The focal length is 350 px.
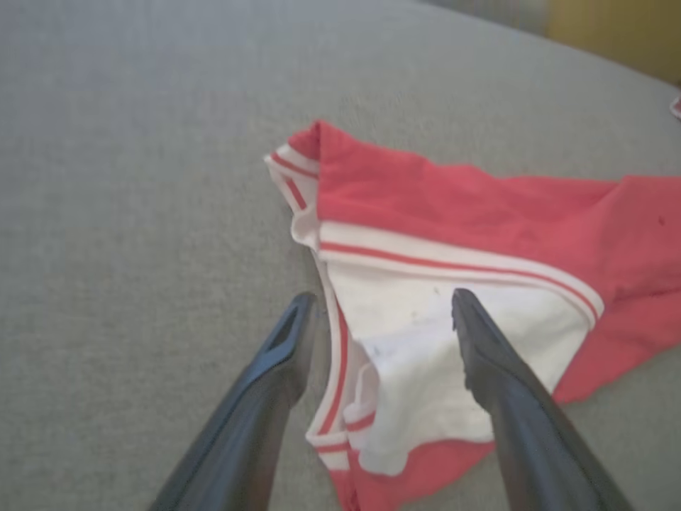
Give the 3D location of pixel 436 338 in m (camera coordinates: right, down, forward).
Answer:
(0.038, 0.033, 0.132)

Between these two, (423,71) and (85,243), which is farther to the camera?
(423,71)

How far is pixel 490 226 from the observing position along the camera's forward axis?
7.10 inches

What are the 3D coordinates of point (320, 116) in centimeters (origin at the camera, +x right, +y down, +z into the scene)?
(-1.2, -8.4, 21.7)

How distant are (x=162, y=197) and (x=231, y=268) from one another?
0.157ft

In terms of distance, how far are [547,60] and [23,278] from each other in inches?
17.53

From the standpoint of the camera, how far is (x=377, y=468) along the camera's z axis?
12.8cm

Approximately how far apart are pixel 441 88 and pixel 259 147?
0.152 meters

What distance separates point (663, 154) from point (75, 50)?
1.570ft

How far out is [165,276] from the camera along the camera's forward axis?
0.158 metres

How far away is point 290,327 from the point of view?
3.64 inches

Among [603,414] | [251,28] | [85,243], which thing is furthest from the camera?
[251,28]

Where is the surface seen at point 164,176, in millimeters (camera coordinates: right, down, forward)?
(-84, -38, 178)

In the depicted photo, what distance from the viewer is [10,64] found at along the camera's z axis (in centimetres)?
19.4

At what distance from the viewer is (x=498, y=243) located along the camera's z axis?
0.174 meters

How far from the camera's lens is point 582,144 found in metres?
0.273

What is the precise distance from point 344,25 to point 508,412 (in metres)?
0.297

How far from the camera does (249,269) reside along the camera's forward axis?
0.546 feet

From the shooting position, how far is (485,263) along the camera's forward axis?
0.542ft

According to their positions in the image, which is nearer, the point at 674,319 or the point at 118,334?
the point at 118,334

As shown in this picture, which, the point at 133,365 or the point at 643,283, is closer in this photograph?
the point at 133,365

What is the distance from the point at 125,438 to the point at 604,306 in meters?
0.226

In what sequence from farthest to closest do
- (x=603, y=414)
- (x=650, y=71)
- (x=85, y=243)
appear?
1. (x=650, y=71)
2. (x=603, y=414)
3. (x=85, y=243)
